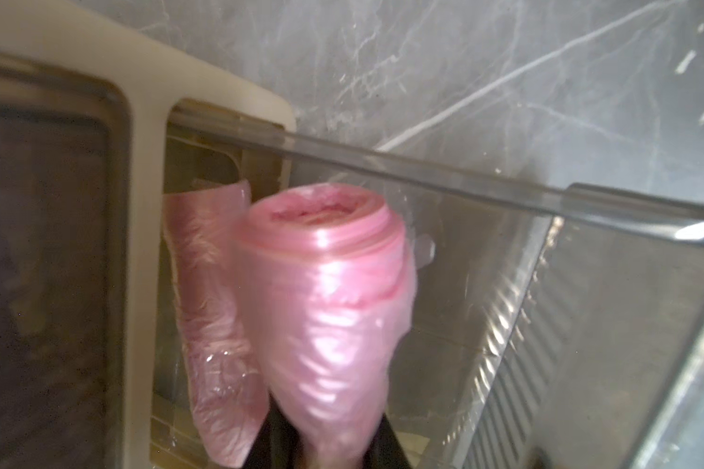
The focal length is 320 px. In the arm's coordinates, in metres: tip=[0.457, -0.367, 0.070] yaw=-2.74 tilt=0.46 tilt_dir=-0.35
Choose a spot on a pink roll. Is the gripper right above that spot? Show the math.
Pink roll: at (228, 389)
Where the gripper would land: (320, 405)
Error right in the picture ≈ -0.040 m
Error up in the picture ≈ -0.009 m, ignoring height (the point only appears above the landing spot because of the viewpoint)
Picture right, in the arm's axes = (cos(yaw), sin(yaw)) = (cos(-2.74), sin(-2.74)) = (-0.920, -0.391)
Picture up, in the arm's axes = (-sin(yaw), cos(yaw)) = (0.391, -0.920)
Move = error right × picture right + error up × picture up = -0.040 × (-0.920, -0.391) + (-0.009) × (0.391, -0.920) = (0.033, 0.024) m
New position = tip + move = (0.457, -0.367) + (0.033, 0.024) = (0.490, -0.343) m
Length of the move = √(0.033² + 0.024²) = 0.041 m
Lined up (within 0.02 m)? 0.041 ≥ 0.02, so no
